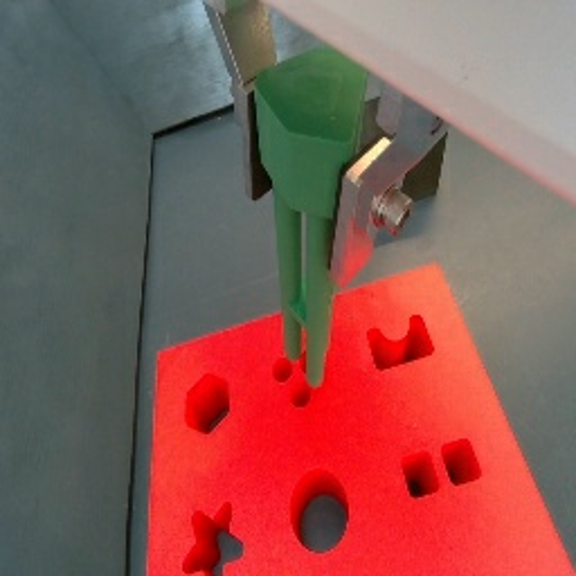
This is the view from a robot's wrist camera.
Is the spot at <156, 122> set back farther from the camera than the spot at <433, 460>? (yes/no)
Yes
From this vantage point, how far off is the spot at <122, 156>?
17.6 in
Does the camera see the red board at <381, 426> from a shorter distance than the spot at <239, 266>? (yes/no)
Yes
